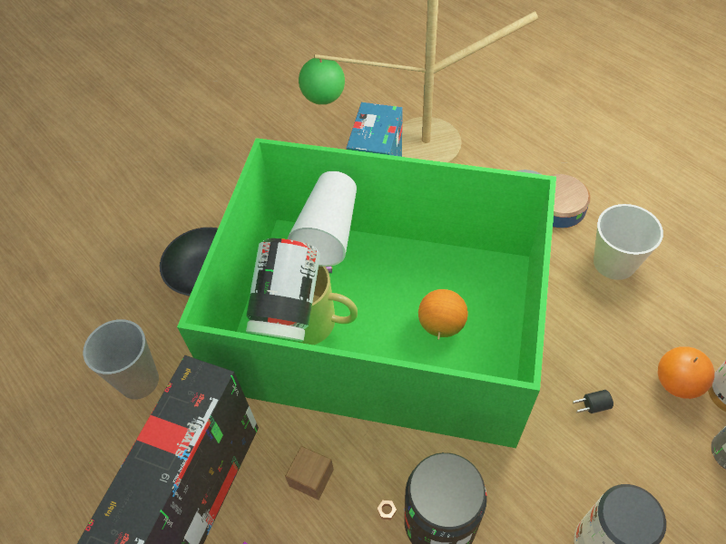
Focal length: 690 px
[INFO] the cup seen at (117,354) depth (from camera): 90.2 centimetres
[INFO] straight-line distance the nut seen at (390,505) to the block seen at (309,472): 10.3 centimetres
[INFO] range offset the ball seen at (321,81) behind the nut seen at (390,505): 14.7 centimetres
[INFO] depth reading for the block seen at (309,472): 80.4 centimetres
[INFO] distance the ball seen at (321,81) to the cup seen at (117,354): 46.0 centimetres
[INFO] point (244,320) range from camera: 96.8 centimetres
